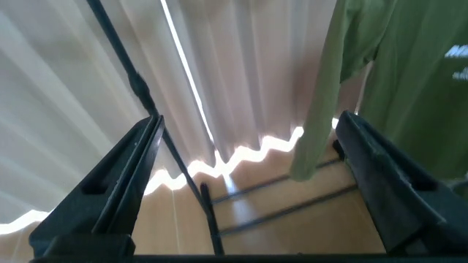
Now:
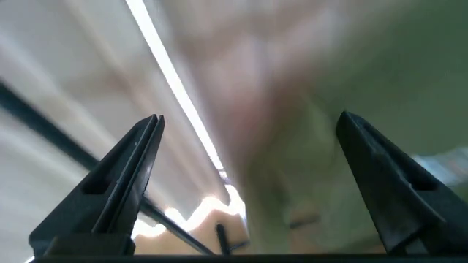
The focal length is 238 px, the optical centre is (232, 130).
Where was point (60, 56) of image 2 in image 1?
out of view
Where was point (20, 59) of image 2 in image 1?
out of view
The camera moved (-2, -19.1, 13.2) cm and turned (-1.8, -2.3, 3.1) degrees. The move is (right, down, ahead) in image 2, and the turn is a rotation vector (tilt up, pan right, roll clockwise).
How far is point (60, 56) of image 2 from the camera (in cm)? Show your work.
In image 1: out of view, so can't triangulate
Depth by eye ≈ 36.8 cm
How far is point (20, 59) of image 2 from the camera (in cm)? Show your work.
In image 1: out of view, so can't triangulate
Depth by eye ≈ 35.4 cm
